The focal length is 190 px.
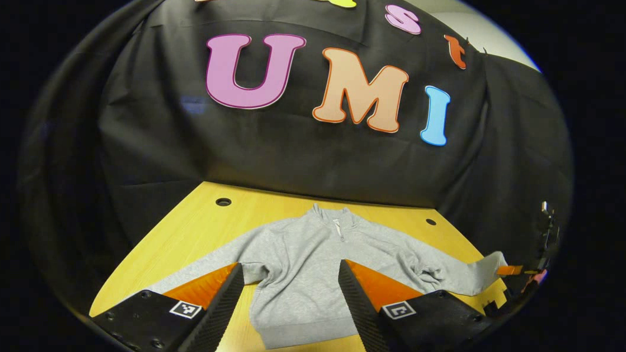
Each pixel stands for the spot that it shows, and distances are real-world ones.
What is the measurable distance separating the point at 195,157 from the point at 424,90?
2.989 feet

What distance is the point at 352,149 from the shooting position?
0.635 m

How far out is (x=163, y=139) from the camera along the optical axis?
1.660 ft

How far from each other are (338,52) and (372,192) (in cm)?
58.0

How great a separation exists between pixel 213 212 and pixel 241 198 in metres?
0.130

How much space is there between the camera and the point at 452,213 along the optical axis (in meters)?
0.708

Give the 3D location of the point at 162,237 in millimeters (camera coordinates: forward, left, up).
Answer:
(331, 366, -168)

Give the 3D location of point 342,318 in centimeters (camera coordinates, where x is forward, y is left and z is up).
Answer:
(24.3, -6.2, -28.4)

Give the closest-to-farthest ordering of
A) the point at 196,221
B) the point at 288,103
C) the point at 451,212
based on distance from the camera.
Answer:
the point at 196,221 < the point at 288,103 < the point at 451,212

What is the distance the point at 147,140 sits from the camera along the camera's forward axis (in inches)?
18.38

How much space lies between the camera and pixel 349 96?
0.552 meters

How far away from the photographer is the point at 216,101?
1.670 feet

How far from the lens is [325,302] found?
0.281 meters

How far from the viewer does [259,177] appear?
2.143ft

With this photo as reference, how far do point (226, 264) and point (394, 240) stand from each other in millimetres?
469

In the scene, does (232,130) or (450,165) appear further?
(450,165)

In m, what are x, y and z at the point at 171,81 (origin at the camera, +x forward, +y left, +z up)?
(0.428, 0.462, 0.376)

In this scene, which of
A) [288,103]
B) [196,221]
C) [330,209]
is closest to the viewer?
[196,221]

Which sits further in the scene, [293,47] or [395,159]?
[395,159]

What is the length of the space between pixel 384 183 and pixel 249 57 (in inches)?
27.24

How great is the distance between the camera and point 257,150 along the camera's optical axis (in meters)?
0.608

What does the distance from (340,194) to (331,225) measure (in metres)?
0.187

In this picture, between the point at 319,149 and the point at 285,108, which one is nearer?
the point at 285,108
